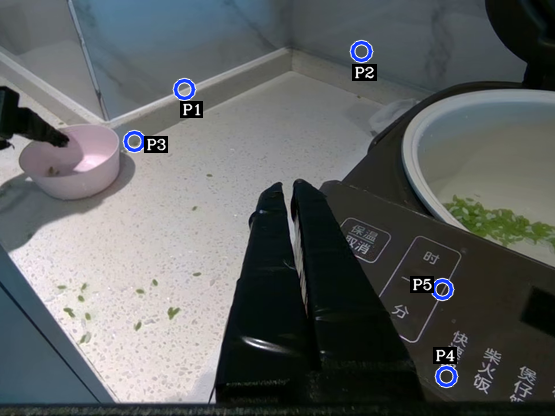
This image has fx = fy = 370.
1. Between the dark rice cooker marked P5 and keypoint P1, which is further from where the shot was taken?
Keypoint P1.
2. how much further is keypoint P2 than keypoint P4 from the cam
51.0 cm.
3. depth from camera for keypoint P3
54.4 cm.
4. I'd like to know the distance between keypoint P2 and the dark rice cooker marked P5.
58.1 cm.
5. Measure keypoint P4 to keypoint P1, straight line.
55.7 cm.
